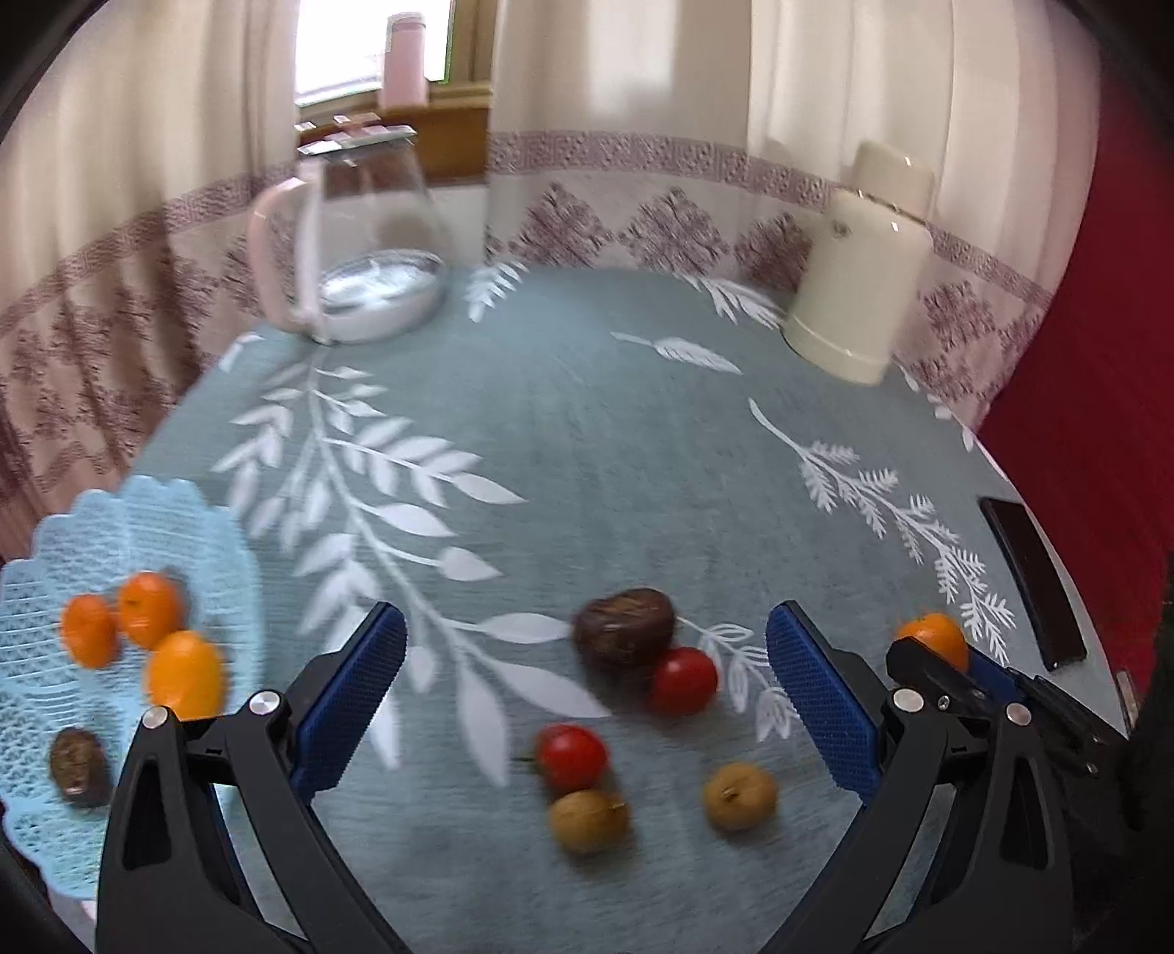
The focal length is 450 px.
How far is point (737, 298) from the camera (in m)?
0.486
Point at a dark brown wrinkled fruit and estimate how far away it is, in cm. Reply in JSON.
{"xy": [625, 630], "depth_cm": 16.4}
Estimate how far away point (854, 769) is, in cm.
6.0
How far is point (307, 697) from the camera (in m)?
0.068
